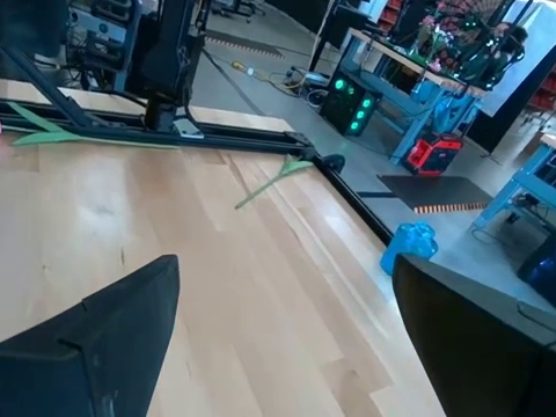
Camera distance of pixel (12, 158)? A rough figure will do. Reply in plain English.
Pixel (12, 158) sits 544 mm from the camera.
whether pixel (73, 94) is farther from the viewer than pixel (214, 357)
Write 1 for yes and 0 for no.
1
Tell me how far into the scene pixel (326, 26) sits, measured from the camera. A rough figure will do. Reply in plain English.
The distance from the camera to pixel (326, 26) is 4224 mm.
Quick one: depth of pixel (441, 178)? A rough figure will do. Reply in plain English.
Pixel (441, 178) has a depth from the camera of 3739 mm.
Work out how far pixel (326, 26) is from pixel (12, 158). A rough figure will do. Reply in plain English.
A straight line from pixel (326, 26) to pixel (12, 158) would be 4273 mm long.
